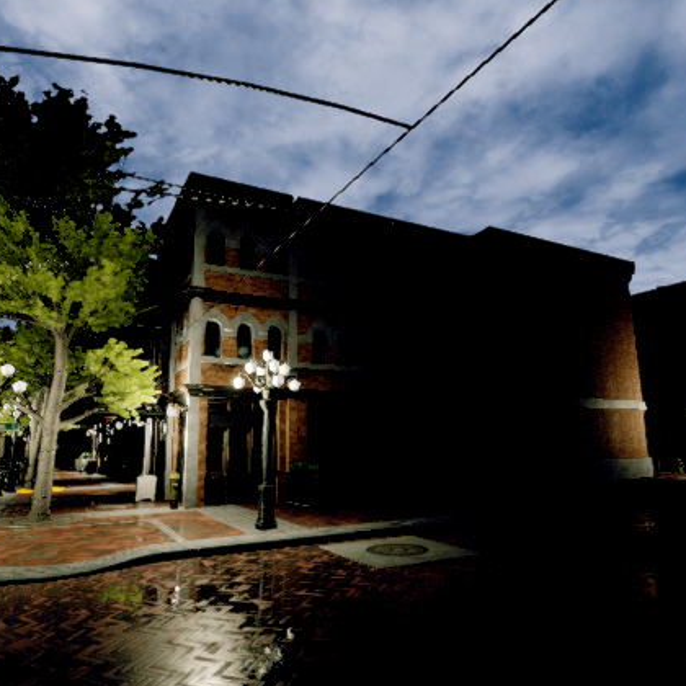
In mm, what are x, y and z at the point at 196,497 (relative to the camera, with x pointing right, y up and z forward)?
(-4074, -4303, 14451)

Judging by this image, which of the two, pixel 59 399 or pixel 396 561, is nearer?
pixel 396 561

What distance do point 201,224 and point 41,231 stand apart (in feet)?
13.8

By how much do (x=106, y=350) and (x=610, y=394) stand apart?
21.3 m

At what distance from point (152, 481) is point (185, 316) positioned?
17.6 ft

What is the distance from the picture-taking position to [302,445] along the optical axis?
1622 cm

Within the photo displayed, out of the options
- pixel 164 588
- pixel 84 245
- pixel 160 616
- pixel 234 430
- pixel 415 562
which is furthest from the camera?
pixel 234 430

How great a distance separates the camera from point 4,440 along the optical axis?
2073 inches

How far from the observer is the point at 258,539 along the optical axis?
9.31 meters

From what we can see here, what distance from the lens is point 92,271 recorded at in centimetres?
1242

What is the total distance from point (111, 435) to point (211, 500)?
17126 millimetres

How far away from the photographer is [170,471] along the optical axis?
1693 centimetres

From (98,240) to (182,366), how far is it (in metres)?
4.77

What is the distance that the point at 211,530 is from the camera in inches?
421

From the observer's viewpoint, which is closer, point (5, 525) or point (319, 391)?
point (5, 525)

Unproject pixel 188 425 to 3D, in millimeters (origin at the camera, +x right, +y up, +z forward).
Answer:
(-4312, -2313, 14530)

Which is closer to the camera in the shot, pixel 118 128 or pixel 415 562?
pixel 415 562

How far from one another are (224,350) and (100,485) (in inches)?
486

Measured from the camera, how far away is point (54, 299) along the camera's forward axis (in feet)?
40.0

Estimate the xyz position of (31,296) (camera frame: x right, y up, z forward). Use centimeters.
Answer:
(-748, 110, 1259)

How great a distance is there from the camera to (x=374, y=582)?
6.94 metres

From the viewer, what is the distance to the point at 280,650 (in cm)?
466

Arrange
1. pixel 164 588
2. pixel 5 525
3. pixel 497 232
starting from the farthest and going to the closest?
pixel 497 232 → pixel 5 525 → pixel 164 588
